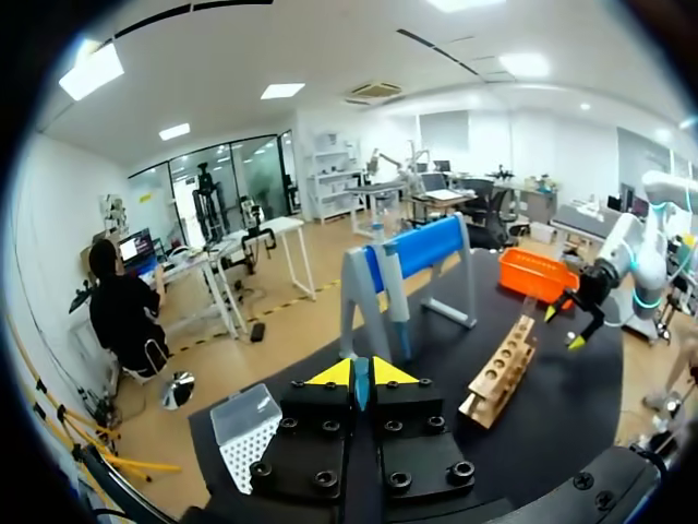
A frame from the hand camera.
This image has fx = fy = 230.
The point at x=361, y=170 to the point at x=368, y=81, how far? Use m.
Approx. 2.18 metres.

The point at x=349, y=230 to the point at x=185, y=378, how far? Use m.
Approx. 3.25 metres.

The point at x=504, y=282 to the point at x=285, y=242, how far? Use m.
Approx. 2.07 metres.

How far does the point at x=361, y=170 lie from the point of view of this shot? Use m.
Approx. 4.83 metres.

